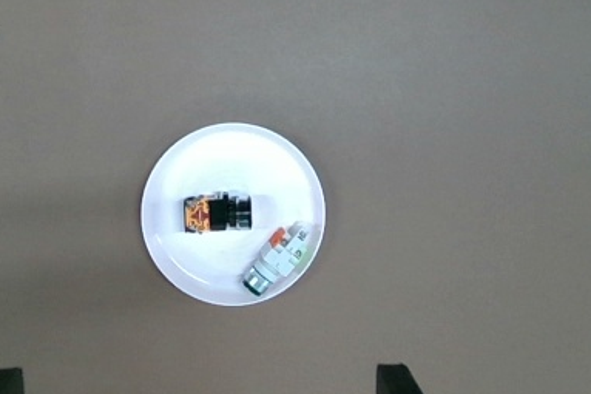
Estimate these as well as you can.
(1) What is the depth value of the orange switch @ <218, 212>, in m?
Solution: Approx. 0.582 m.
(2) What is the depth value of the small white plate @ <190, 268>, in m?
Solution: Approx. 0.611 m.
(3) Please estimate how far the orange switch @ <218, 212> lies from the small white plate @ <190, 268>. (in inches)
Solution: Approx. 2.9 in.
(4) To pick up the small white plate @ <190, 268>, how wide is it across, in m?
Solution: Approx. 0.185 m.
